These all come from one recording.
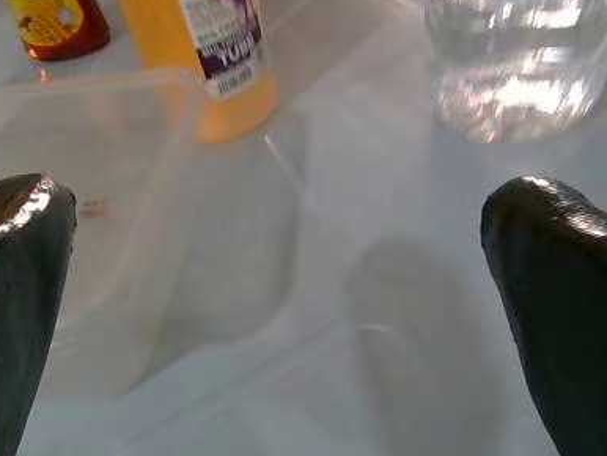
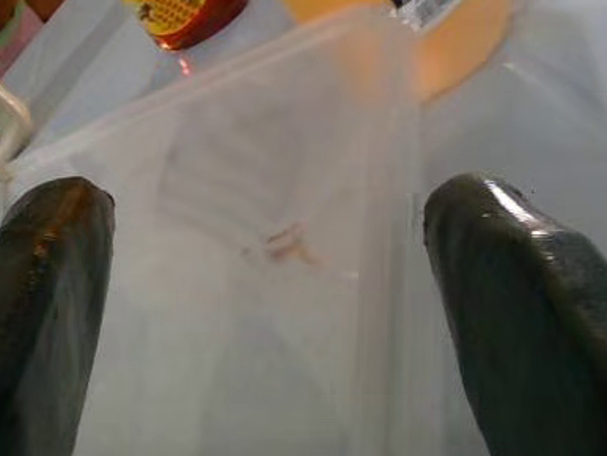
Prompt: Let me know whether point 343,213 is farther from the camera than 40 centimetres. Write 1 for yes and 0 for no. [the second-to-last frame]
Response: 0

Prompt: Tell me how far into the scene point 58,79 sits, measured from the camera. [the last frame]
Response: 39.7 centimetres

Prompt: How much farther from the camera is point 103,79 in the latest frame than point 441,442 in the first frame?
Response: 19.6 centimetres

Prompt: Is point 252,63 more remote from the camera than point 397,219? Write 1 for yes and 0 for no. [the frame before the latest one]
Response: 1

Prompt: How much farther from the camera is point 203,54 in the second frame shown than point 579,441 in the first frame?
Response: 21.0 centimetres

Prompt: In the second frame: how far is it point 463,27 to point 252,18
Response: 14.3 centimetres

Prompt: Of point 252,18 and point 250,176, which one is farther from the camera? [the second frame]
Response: Point 252,18

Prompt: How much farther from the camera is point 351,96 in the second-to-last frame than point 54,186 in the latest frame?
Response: 17.2 centimetres

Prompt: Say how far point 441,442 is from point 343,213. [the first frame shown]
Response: 8.2 centimetres

